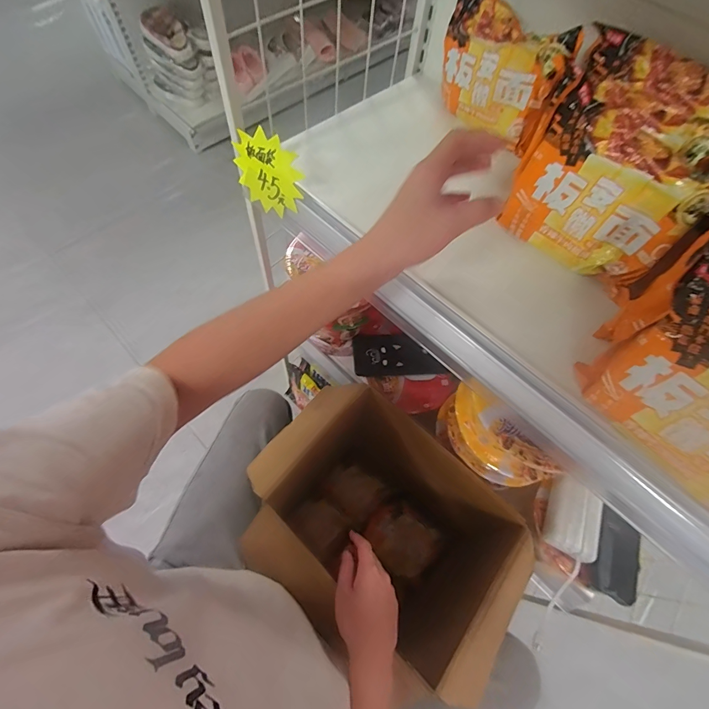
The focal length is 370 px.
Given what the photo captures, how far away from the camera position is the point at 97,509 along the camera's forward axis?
266 millimetres

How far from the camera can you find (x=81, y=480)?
0.240 meters

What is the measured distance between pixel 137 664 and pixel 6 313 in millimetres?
1793

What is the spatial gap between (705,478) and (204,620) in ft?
1.364

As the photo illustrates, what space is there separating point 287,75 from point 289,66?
0.228 ft

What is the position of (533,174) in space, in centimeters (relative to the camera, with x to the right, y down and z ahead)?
(17.7, -17.8, 36.8)

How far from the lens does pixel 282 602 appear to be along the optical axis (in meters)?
0.469

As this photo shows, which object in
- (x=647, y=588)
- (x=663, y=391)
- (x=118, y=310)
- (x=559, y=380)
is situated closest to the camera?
(x=663, y=391)

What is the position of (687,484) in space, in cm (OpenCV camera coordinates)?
(25.3, 9.9, 28.4)

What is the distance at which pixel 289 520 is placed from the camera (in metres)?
0.797

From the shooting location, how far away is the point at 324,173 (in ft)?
1.416

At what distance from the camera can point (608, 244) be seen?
1.176 feet

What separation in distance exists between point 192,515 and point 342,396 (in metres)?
0.283

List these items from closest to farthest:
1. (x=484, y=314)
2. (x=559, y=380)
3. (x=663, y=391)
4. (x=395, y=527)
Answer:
1. (x=663, y=391)
2. (x=559, y=380)
3. (x=484, y=314)
4. (x=395, y=527)

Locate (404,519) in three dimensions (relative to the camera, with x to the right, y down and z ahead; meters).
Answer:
(0.103, 0.338, 0.766)

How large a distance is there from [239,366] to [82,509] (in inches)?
5.86

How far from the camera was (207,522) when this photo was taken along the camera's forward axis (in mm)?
546

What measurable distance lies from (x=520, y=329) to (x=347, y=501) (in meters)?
0.624

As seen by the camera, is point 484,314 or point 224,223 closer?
point 484,314

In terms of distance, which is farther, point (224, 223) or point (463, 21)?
point (224, 223)

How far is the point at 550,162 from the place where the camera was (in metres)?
0.355

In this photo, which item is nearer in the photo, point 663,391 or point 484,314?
point 663,391

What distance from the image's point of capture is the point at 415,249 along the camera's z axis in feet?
0.930
